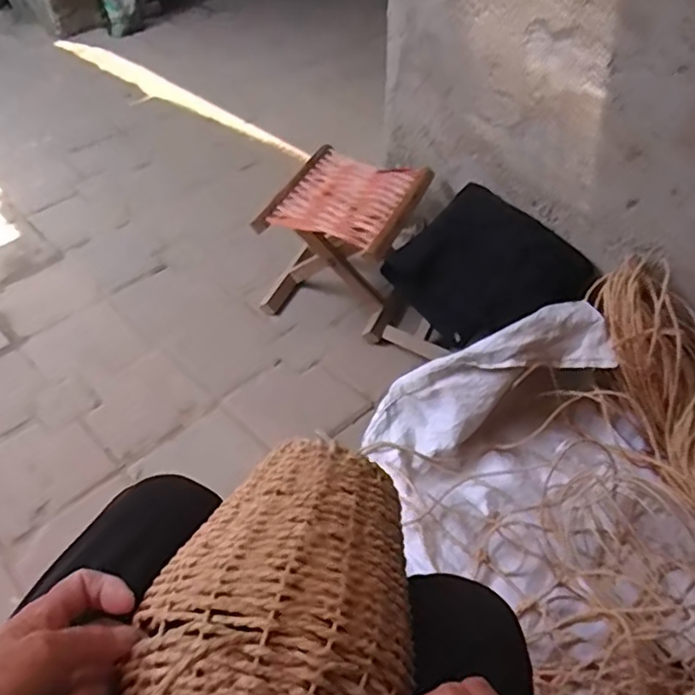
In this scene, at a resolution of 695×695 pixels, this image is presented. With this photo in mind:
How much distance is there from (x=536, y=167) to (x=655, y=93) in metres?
0.254

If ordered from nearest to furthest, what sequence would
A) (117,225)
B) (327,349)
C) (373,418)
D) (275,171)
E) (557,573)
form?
(557,573) → (373,418) → (327,349) → (117,225) → (275,171)

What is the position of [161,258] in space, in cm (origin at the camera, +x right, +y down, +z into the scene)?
(-44.2, -21.2, 146.9)

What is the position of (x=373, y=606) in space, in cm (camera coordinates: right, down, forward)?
(1.5, 15.2, 36.1)

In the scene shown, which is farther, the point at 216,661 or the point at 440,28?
the point at 440,28

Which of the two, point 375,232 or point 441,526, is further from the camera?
point 375,232

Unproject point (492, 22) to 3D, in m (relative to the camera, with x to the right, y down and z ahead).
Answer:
(0.254, -0.570, 1.082)

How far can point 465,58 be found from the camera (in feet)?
3.789

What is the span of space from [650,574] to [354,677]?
0.790m

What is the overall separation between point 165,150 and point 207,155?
0.134 meters

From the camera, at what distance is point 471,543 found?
94.2 centimetres

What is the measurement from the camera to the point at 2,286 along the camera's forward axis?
139.7cm

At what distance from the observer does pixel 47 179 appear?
1.706m

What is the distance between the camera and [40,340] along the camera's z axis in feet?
4.204

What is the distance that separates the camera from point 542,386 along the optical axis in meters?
1.084

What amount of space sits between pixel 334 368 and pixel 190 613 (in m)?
0.902

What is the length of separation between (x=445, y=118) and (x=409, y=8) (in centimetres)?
21.4

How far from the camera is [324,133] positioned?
229.0cm

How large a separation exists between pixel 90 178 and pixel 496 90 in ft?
3.753

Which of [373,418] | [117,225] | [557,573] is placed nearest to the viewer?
[557,573]

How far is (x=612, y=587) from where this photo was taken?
3.113ft

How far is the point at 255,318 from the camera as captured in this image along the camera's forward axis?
131.2 centimetres

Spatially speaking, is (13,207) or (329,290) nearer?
(329,290)
